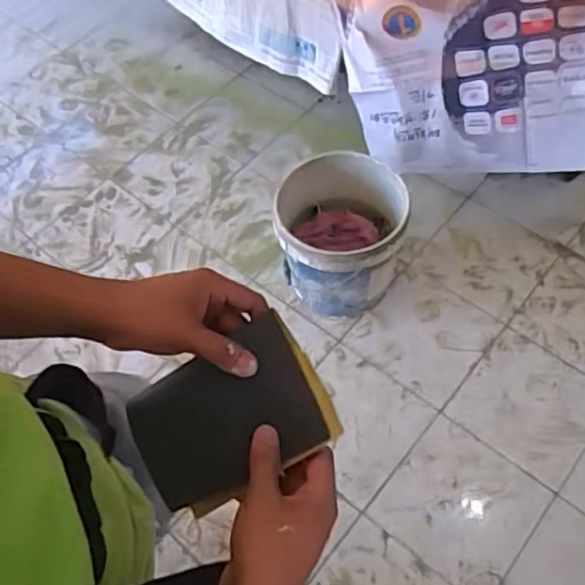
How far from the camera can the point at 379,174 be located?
4.948ft

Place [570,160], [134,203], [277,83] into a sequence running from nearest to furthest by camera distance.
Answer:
[570,160] → [134,203] → [277,83]

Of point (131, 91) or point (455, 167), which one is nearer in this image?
point (455, 167)

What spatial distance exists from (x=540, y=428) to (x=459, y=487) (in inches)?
9.97

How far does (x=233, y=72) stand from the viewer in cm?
227.4

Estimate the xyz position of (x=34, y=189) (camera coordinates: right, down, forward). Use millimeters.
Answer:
(-835, -333, 2015)

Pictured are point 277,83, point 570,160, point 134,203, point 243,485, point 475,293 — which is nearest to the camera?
point 243,485

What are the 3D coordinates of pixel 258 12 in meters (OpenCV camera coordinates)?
(-0.087, -0.705, 1.571)

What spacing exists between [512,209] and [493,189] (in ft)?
0.271

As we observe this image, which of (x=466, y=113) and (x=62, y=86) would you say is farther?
(x=62, y=86)

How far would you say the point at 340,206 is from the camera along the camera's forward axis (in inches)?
64.89

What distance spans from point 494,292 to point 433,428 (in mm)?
447

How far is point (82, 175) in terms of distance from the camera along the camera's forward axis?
81.91 inches

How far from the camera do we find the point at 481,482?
4.696 ft

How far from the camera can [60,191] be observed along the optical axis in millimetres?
1984

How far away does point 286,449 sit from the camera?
1.553ft

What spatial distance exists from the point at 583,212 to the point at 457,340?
626 millimetres

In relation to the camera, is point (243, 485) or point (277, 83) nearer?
point (243, 485)

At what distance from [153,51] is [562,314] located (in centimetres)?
175.3

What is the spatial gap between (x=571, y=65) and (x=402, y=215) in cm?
48.9

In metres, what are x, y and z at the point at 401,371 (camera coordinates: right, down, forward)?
(0.275, 0.201, 1.579)

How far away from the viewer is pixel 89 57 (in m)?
2.424

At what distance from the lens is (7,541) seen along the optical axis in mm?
312
